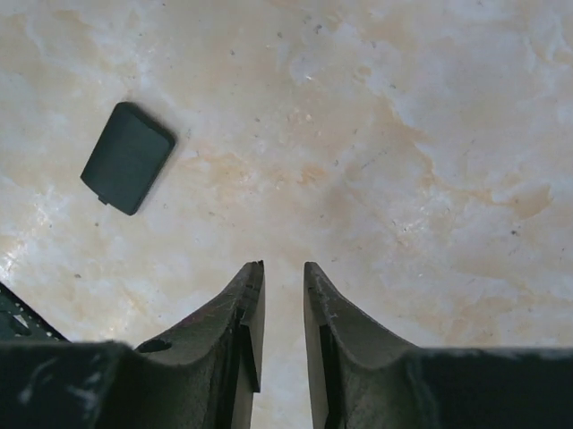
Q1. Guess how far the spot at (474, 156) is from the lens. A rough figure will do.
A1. 19 cm

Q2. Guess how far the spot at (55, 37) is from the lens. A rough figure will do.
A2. 22 cm

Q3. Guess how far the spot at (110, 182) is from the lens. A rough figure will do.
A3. 23 cm

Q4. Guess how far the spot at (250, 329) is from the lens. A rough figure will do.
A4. 11 cm

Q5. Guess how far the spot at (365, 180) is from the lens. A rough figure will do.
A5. 21 cm

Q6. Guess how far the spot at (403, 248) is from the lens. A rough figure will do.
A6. 21 cm

